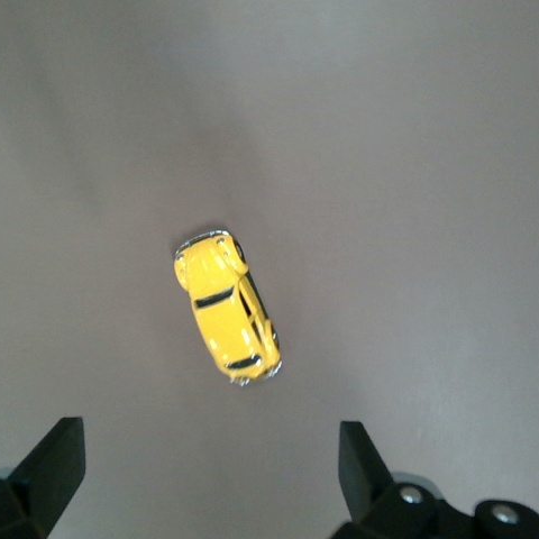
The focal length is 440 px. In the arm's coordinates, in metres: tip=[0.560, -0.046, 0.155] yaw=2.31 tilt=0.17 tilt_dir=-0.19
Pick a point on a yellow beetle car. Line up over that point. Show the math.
Yellow beetle car: at (237, 330)
Spot straight below the gripper: (252, 318)
Offset right in the image ≈ -0.009 m
Offset up in the image ≈ -0.007 m
Image right, in the arm's axes = (cos(yaw), sin(yaw)) = (cos(2.31), sin(2.31)) = (-0.674, 0.739)
Image up, in the arm's axes = (-sin(yaw), cos(yaw)) = (-0.739, -0.674)
Move = offset right × image right + offset up × image up = -0.009 × (-0.674, 0.739) + (-0.007) × (-0.739, -0.674) = (0.011, -0.002) m
New position = tip + move = (0.560, -0.046) + (0.011, -0.002) = (0.571, -0.048) m
Distance to move = √(0.011² + (-0.002)²) = 0.011 m
Lined up to begin with (within 0.02 m)? 0.011 < 0.02, so yes
